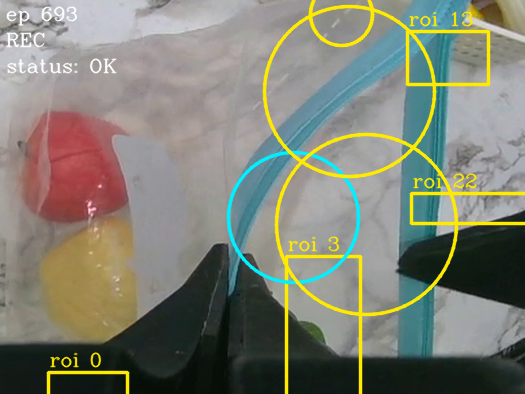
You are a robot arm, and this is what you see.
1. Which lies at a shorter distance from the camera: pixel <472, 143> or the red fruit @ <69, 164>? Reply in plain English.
Pixel <472, 143> and the red fruit @ <69, 164> differ in depth, and the closer of them is the red fruit @ <69, 164>.
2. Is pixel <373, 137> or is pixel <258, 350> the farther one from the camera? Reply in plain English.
Comparing how far pixel <373, 137> and pixel <258, 350> are from the camera, the farther is pixel <373, 137>.
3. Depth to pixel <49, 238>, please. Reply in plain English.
Seen from the camera, pixel <49, 238> lies at a depth of 295 mm.
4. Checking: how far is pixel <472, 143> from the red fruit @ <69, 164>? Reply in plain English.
Measured in 3D, the distance from pixel <472, 143> to the red fruit @ <69, 164> is 394 mm.
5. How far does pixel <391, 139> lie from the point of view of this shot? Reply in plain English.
From the viewpoint of this photo, pixel <391, 139> is 459 mm away.
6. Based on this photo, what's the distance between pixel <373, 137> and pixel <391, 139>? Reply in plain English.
The 3D distance between pixel <373, 137> and pixel <391, 139> comes to 21 mm.
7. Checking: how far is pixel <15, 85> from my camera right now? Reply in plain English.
The z-distance from the camera to pixel <15, 85> is 313 mm.
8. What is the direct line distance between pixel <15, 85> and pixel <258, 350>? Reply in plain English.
distance from pixel <15, 85> to pixel <258, 350> is roughly 297 mm
